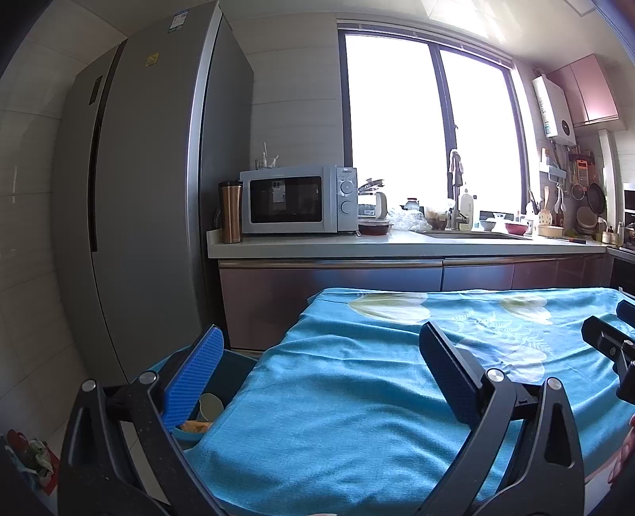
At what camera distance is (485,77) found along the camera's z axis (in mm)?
1139

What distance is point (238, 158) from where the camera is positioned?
0.997 m

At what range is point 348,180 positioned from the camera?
0.865 m

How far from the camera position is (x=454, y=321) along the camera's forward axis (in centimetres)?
36.3

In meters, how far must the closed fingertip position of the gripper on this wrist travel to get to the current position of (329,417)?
0.128

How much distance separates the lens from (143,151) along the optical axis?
0.564 m

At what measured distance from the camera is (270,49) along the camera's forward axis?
1.045 m

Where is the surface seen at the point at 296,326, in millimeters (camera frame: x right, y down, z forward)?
(-36, 108, 367)

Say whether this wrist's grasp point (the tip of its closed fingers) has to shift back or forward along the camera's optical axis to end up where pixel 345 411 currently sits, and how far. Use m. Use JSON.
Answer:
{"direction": "forward", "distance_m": 0.066}

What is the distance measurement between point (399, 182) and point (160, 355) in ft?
4.710

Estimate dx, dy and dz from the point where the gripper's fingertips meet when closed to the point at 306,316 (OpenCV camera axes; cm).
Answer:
(-2.2, 6.3, 26.4)

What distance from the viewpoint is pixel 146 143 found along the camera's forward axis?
56.0 centimetres

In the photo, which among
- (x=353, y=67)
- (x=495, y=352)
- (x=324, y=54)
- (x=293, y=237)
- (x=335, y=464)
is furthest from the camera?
(x=353, y=67)

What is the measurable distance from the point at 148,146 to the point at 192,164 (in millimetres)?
179

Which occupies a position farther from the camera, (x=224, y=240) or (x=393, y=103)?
(x=393, y=103)

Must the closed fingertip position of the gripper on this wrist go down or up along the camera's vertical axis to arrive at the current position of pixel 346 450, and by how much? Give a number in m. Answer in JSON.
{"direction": "down", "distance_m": 0.122}

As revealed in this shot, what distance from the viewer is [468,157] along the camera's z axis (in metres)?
1.289

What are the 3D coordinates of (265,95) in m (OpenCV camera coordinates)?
(-0.302, -0.888, 1.116)

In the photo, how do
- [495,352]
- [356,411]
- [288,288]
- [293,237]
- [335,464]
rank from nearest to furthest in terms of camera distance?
[335,464] < [356,411] < [495,352] < [288,288] < [293,237]

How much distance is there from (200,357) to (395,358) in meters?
0.259

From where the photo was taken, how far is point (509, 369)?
0.698 feet

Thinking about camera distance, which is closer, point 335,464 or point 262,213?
point 335,464

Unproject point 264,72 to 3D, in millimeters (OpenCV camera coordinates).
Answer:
(-319, -1050, 1081)

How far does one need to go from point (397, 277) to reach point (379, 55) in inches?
56.93

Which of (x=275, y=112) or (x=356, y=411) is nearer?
(x=356, y=411)

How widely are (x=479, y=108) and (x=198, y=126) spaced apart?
1728mm

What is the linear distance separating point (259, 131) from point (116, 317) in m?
1.119
